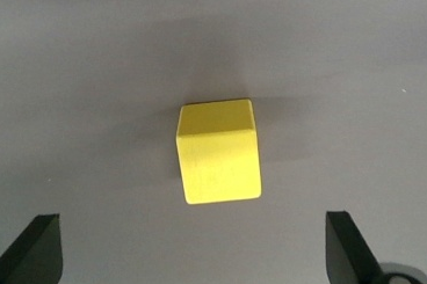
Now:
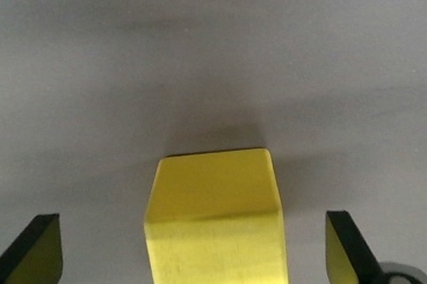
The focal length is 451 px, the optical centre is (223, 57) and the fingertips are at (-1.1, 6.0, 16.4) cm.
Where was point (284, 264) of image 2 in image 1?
[257, 163]
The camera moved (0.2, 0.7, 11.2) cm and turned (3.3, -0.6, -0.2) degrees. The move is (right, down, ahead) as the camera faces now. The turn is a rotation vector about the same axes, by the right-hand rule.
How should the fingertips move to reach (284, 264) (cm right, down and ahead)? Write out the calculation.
In image 1: (257, 163)
Lens distortion: small
With the camera's turn undone = (257, 163) rotated by (-3.3, 0.6, 0.2) degrees = (262, 191)
Disparity in y = 191 - 264 = -73 px
Pixels from centre = 191 - 57 = 134 px
Depth = (focal length * move down - pixels from centre * move ahead) / disparity = (451 * 0.7 - 134 * 11.2) / (-73) = (315.7 - 1500.8) / (-73) = -1185.1 / (-73) = 16.2 cm
Right of the camera = (x - centre x) * depth / focal length = (284 - 223) * 16.2 / 451 = 2.2 cm
Down from the camera = (y - centre y) * depth / focal length = (264 - 57) * 16.2 / 451 = 7.4 cm
From the fingertips = (right, down, depth) - fingertips = (2.2, 7.4, 16.2) - (-1.1, 6.0, 16.4) = (3.3, 1.4, -0.2) cm
Between the fingers? maybe
